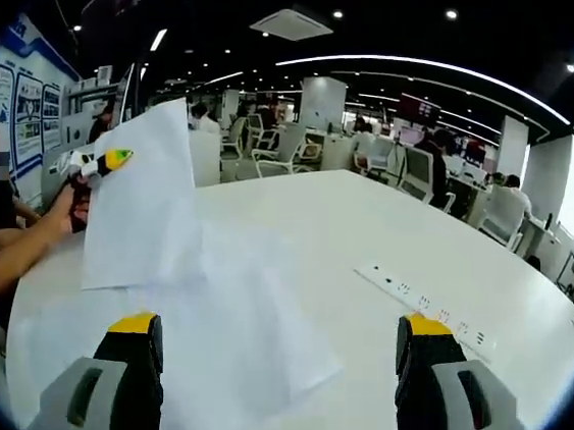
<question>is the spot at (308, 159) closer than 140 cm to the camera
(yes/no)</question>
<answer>No.</answer>
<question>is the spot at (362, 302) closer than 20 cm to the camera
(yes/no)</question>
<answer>No.</answer>
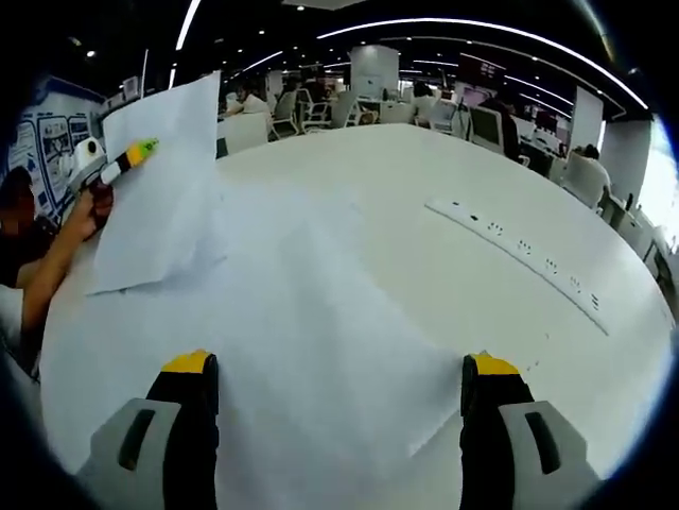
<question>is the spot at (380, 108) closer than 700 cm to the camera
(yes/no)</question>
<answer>Yes.</answer>
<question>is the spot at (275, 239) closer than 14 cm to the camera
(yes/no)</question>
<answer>No.</answer>
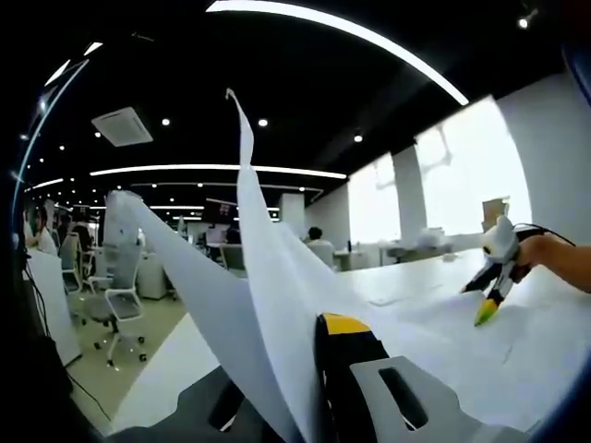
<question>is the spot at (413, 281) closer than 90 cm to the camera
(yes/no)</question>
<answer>Yes.</answer>
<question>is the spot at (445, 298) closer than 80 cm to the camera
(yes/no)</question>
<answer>Yes.</answer>
